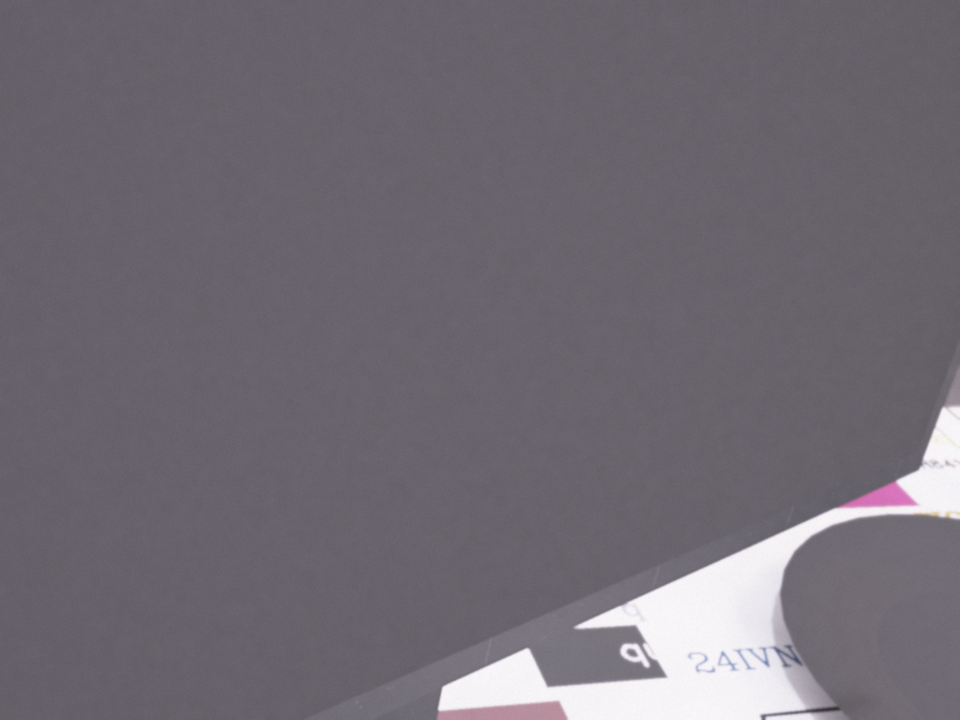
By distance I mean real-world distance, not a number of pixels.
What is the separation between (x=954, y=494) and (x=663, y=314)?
0.529m

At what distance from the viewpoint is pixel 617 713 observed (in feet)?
1.803

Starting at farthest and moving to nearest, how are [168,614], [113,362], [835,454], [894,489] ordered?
1. [894,489]
2. [835,454]
3. [168,614]
4. [113,362]

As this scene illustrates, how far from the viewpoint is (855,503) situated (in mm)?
746

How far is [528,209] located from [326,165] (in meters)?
0.055

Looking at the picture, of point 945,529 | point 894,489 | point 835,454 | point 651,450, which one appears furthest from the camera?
point 894,489

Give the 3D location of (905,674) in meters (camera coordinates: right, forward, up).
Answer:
(0.202, 0.601, -0.149)

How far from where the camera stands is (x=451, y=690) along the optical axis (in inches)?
21.46

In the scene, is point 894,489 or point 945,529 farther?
point 894,489

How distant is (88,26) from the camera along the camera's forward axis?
0.185m

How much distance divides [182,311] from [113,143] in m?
0.034

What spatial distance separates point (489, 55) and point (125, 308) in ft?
0.273

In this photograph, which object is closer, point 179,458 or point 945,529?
point 179,458

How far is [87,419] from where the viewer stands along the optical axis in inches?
8.49

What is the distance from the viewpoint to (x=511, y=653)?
0.342 metres

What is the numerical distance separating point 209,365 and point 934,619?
520mm

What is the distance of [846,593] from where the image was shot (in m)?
0.642

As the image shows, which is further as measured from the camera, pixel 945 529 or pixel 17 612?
pixel 945 529

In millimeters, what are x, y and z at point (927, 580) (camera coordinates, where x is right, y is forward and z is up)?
(238, 673, -117)

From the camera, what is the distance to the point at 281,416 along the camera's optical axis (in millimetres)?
245

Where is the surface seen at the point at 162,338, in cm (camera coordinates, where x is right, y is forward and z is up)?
(-5.5, 21.9, 0.4)

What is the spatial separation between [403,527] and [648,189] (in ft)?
0.312

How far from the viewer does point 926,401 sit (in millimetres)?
450
